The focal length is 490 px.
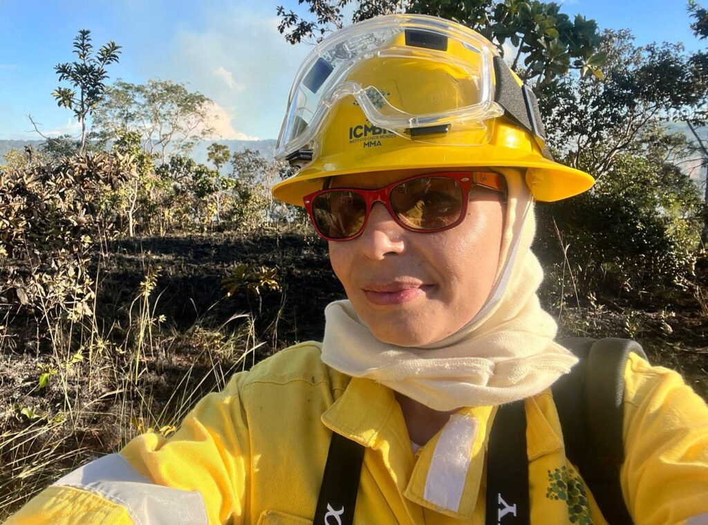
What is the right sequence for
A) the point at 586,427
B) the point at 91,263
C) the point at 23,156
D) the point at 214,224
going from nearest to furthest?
the point at 586,427 → the point at 91,263 → the point at 23,156 → the point at 214,224

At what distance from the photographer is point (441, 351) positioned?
116 centimetres

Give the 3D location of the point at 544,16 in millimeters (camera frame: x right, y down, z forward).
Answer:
(1507, -1948, 3879)

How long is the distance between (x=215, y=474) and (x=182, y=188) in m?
14.8

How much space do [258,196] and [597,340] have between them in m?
14.3

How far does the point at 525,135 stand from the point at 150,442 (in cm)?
121

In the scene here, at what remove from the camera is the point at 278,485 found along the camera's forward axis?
1138mm

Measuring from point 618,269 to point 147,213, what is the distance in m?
11.6

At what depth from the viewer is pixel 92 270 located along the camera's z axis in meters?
7.39

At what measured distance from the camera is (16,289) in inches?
166

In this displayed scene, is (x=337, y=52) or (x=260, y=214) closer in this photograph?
(x=337, y=52)

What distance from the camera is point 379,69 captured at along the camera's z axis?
4.25 ft

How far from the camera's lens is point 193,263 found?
27.1 feet

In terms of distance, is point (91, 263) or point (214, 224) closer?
point (91, 263)

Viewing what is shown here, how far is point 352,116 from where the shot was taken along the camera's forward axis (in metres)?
1.30

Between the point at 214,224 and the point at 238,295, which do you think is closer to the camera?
the point at 238,295

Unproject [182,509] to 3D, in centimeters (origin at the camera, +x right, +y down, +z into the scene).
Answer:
(-36, 52, 102)

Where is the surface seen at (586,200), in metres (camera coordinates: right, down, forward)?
(2.78, -0.73, 5.85)

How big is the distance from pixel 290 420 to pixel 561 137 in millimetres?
6740

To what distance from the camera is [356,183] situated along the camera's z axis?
48.6 inches

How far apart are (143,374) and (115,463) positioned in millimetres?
3486

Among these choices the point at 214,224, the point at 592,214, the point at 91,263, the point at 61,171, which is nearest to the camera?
the point at 61,171

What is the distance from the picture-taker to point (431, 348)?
119 centimetres
